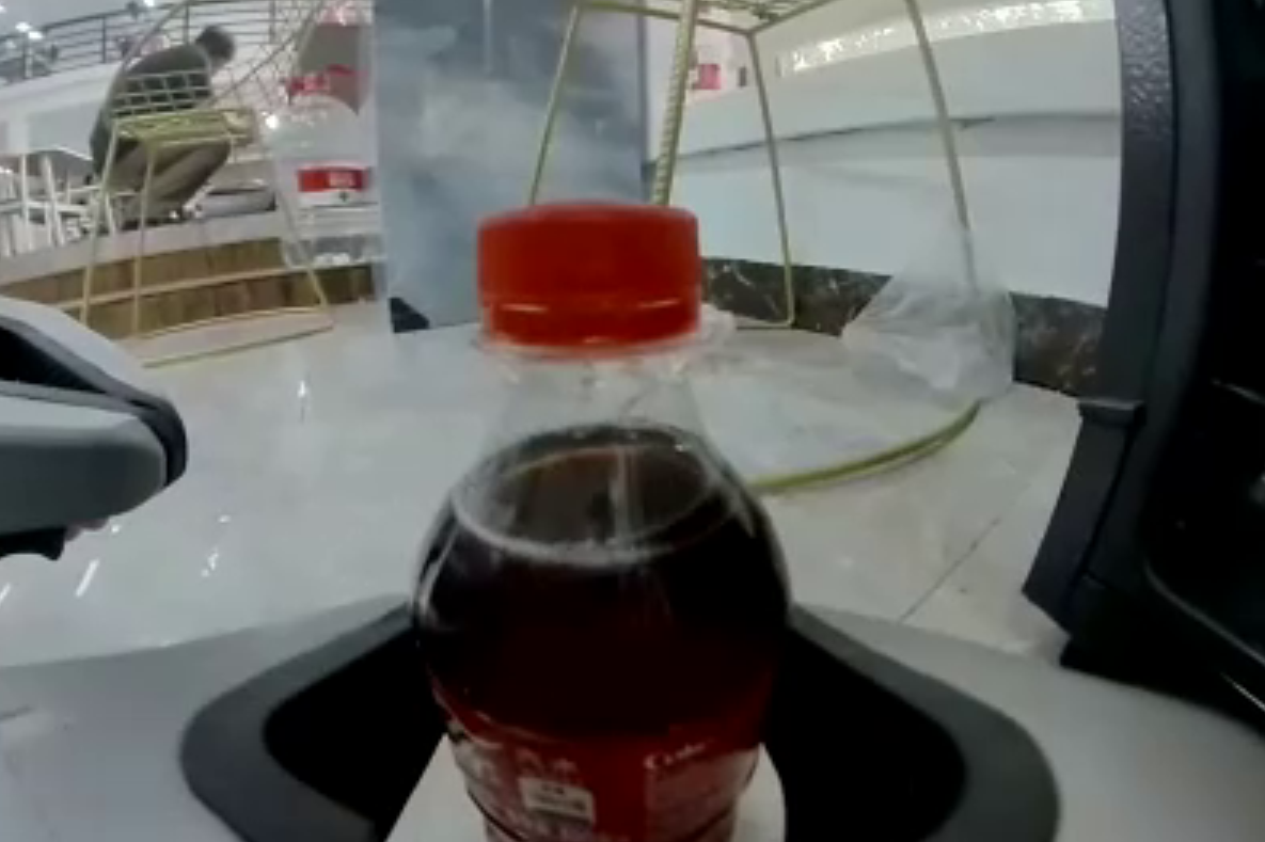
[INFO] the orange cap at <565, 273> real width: 0.6 inches.
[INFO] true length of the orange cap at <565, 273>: 1.0 inches.
